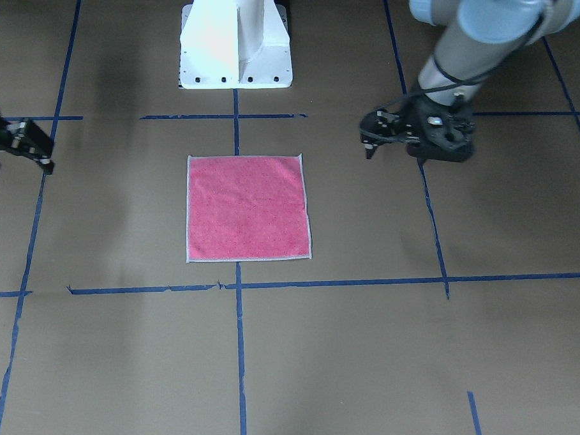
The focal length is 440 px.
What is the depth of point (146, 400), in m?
0.748
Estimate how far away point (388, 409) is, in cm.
75.5
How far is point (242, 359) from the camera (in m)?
0.781
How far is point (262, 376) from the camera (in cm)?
77.3
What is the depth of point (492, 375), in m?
0.785
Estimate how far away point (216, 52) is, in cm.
104.0
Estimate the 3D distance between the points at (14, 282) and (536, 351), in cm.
97.4
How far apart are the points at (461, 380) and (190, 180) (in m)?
0.643
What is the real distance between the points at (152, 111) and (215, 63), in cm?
19.0
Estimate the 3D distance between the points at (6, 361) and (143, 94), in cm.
61.8
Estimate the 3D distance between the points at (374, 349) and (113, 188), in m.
0.609
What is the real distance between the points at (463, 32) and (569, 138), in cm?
70.4
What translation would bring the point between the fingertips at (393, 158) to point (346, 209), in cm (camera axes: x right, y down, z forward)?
-5.1, 8.0, 16.2
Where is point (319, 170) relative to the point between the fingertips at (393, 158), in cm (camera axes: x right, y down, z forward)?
-10.2, -0.7, 19.9
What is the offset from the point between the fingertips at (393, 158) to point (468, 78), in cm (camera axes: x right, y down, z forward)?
2.8, -5.8, -22.0
